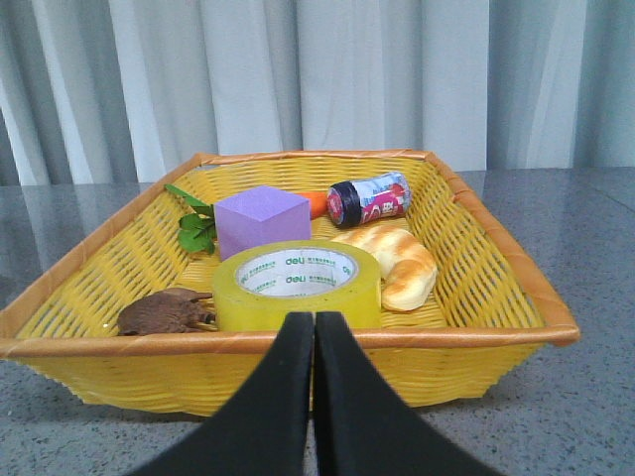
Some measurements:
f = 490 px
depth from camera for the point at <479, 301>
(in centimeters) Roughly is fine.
approx. 30 centimeters
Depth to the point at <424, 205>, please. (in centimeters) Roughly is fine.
approx. 49 centimeters
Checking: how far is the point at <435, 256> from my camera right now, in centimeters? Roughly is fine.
approx. 40 centimeters
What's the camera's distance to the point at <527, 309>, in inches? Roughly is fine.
approx. 10 inches
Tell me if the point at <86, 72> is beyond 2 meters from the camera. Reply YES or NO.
NO
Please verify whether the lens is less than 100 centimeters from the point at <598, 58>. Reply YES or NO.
YES
